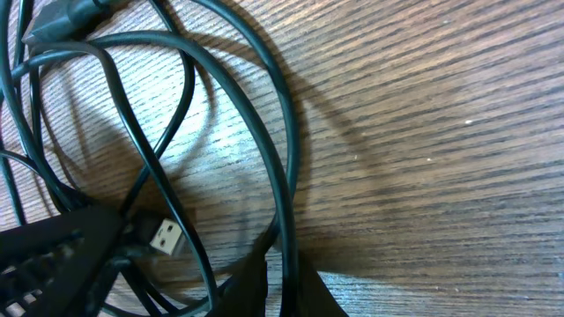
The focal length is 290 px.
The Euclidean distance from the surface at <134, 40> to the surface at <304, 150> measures 7.5cm.
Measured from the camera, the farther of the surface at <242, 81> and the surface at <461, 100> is the surface at <242, 81>.
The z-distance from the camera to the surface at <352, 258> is 9.2cm.
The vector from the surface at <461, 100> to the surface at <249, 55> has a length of 6.1cm.
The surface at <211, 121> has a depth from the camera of 10.2cm.
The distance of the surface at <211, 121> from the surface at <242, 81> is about 1.9cm.
